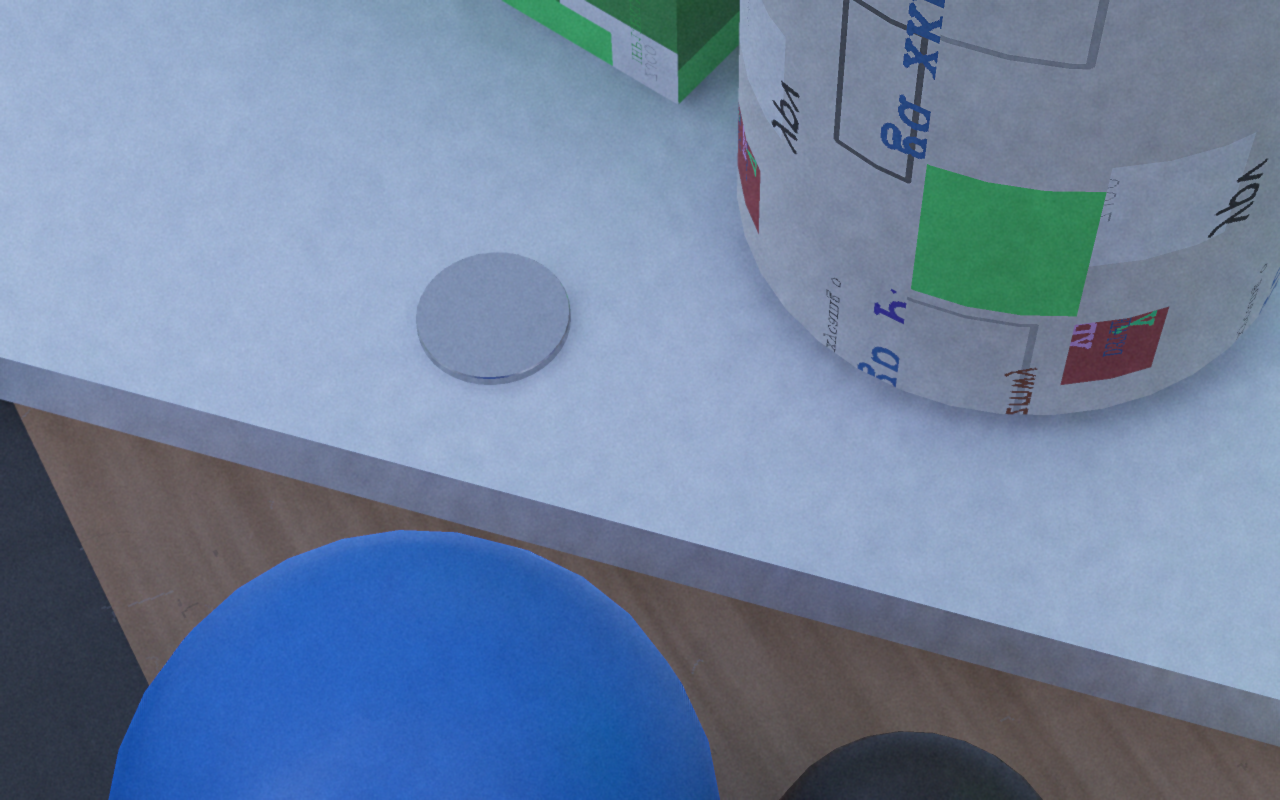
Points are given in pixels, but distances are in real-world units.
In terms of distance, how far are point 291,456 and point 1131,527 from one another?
4.80 inches

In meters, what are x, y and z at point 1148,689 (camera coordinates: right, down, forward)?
(0.070, 0.040, 0.303)

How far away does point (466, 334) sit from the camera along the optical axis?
32.7 cm

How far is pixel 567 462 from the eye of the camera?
0.317 m

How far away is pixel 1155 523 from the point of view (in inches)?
12.17

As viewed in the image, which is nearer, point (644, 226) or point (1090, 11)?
point (1090, 11)

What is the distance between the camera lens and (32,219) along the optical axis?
34.4 centimetres

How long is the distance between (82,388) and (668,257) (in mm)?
90

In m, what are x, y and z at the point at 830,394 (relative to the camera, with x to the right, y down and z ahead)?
(0.028, -0.001, 0.322)

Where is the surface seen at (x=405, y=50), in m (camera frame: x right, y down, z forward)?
(-0.038, -0.057, 0.361)

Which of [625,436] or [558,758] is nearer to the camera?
[558,758]

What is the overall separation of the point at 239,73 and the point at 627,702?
15.7 cm

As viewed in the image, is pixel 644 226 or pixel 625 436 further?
pixel 644 226

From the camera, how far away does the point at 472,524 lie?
1.071ft

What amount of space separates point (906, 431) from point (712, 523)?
32mm

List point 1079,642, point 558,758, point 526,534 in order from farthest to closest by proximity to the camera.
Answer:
point 526,534 → point 1079,642 → point 558,758

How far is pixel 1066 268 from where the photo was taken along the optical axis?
11.14 inches

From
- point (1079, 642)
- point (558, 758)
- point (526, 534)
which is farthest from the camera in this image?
point (526, 534)

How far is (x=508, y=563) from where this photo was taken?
0.253m

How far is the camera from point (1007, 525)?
0.310 m

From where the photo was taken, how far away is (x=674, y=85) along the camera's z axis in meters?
0.348

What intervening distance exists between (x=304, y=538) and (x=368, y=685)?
3.79 inches

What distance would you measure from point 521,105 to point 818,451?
79 mm
